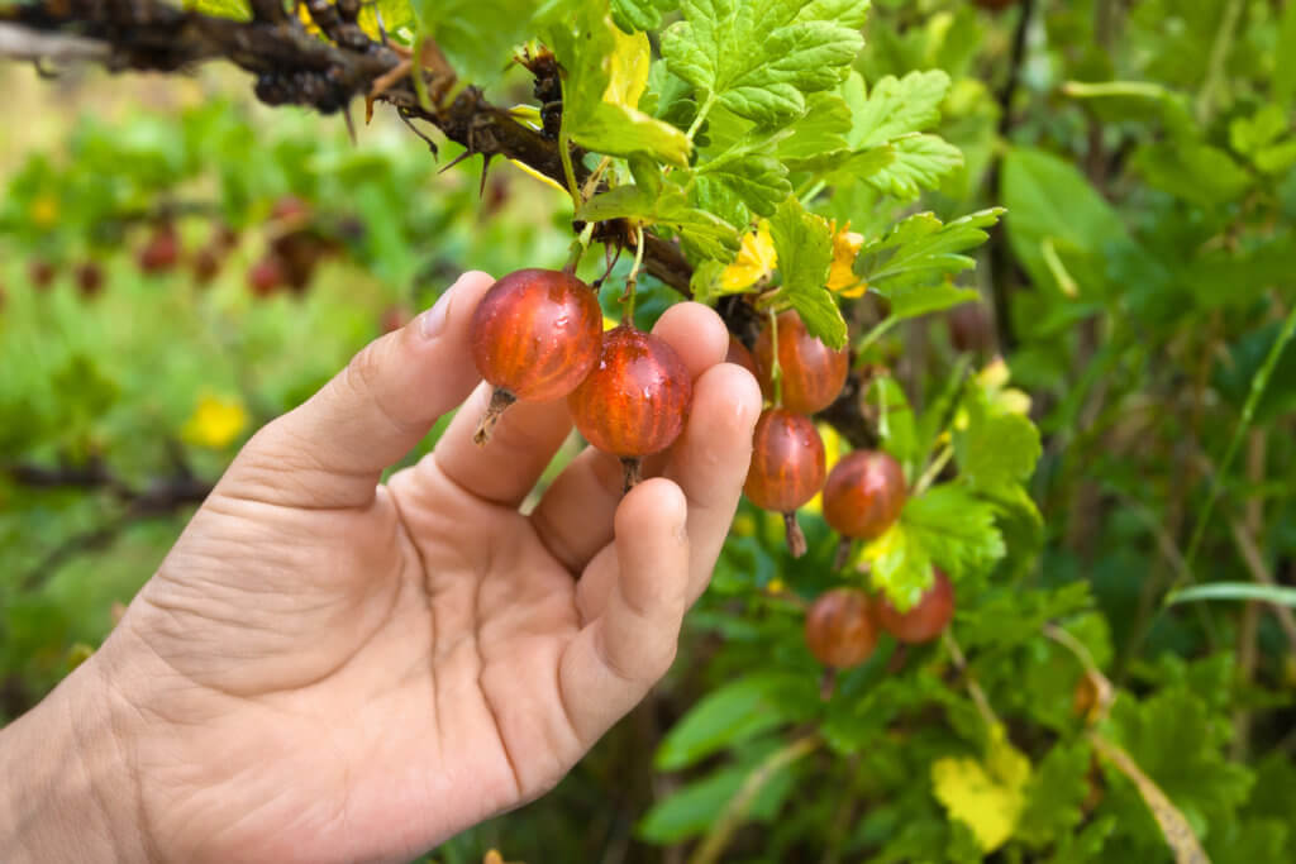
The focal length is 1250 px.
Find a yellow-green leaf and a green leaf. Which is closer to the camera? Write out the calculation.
Yellow-green leaf: pixel (985, 791), depth ≈ 31.8 cm
Green leaf: pixel (666, 215), depth ≈ 20.0 cm
Depths: 20.0 < 31.8
Answer: green leaf
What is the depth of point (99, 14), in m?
0.265
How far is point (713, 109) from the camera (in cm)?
21.2
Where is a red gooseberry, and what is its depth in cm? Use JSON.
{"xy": [534, 338], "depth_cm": 20.2}
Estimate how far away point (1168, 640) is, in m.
0.429
